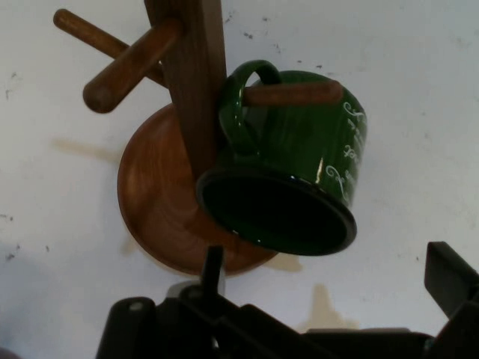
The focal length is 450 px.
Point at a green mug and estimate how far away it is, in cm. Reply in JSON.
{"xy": [281, 200], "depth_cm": 29.5}
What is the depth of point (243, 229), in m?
0.290
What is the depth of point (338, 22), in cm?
42.7
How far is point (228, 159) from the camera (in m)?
0.232
